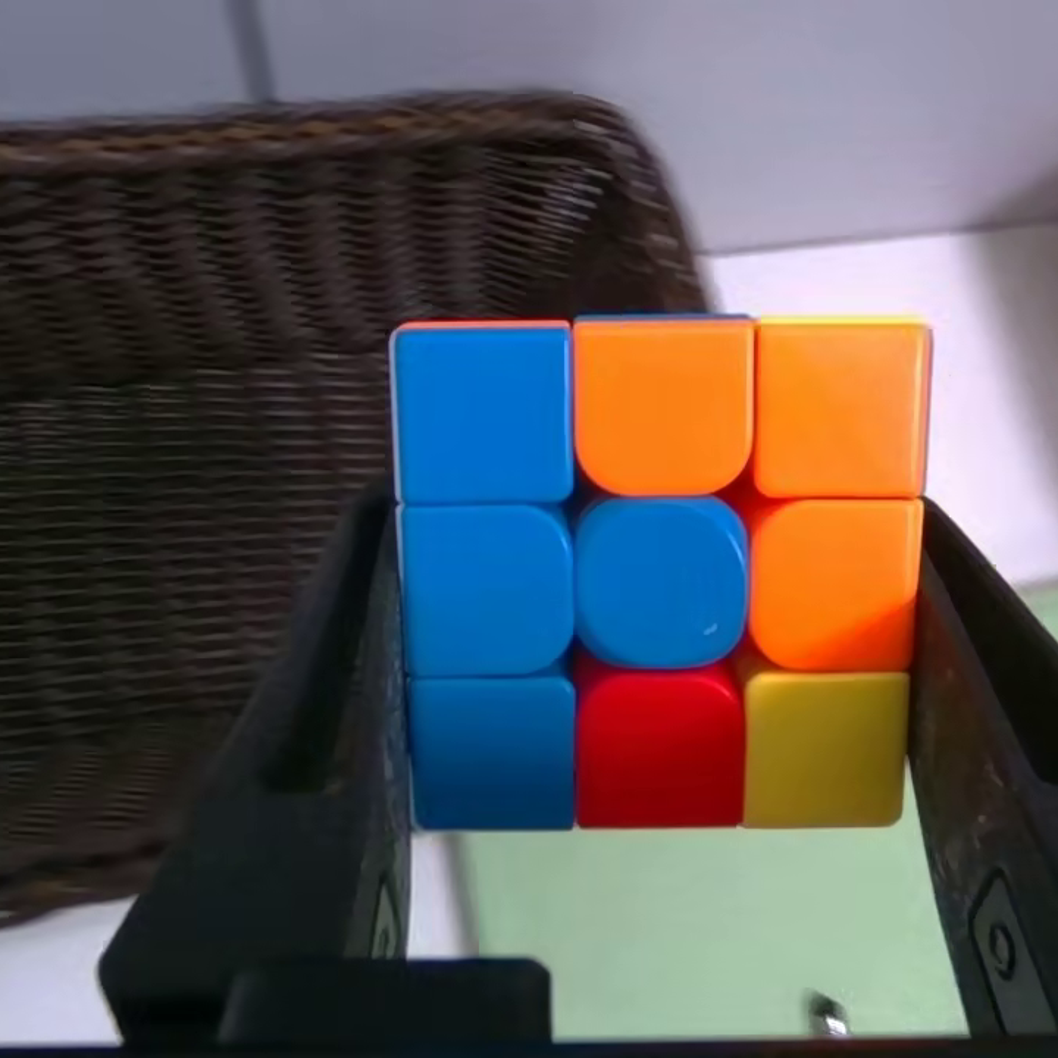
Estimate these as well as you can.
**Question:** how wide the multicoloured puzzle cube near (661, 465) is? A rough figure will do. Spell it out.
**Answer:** Six centimetres

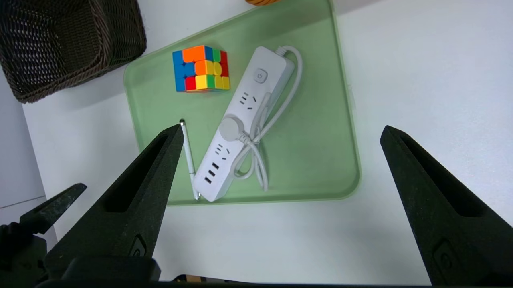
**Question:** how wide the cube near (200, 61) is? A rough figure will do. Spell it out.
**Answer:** Eight centimetres

